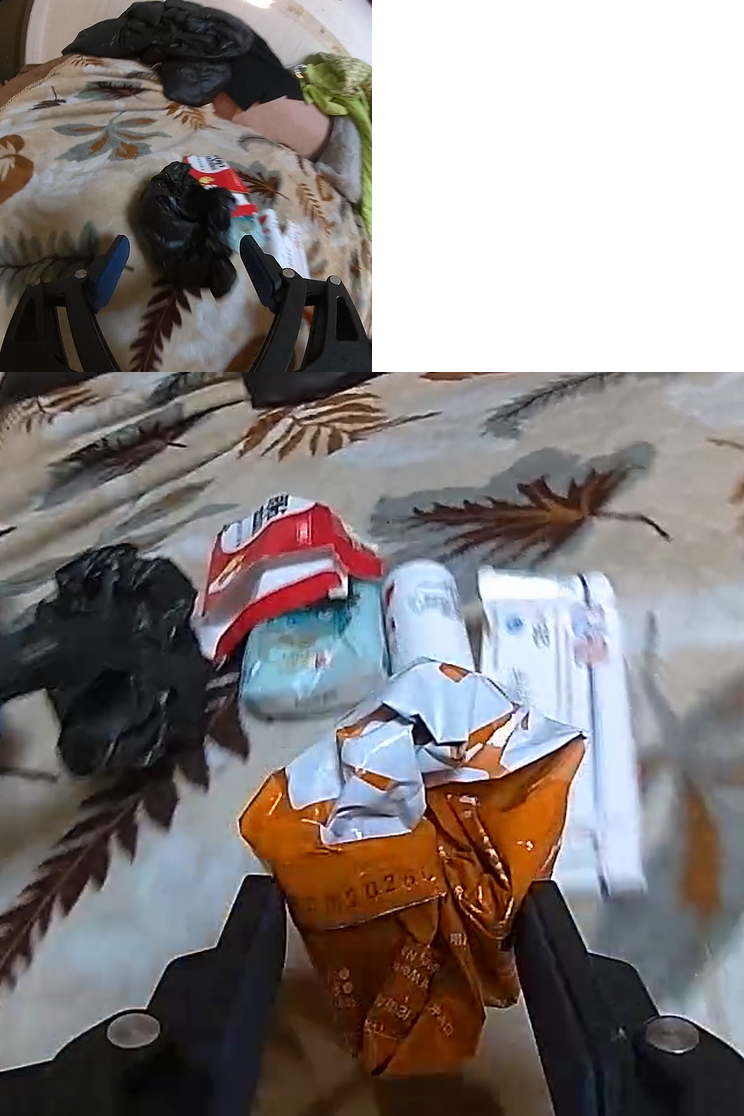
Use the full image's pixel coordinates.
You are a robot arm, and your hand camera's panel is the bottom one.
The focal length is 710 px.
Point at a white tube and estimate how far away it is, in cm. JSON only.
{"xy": [431, 620], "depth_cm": 25.3}
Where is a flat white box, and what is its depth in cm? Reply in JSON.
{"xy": [581, 700], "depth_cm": 22.6}
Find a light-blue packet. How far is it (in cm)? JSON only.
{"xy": [310, 654], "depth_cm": 26.3}
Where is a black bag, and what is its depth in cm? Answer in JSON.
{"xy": [125, 654], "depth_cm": 22.2}
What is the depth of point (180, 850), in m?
0.24
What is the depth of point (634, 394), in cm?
40.2
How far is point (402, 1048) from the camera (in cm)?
11.6
